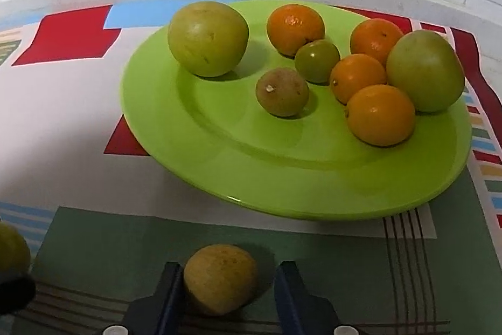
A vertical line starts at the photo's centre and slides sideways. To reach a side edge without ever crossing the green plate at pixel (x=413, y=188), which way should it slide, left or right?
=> left
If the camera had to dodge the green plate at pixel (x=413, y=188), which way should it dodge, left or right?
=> left
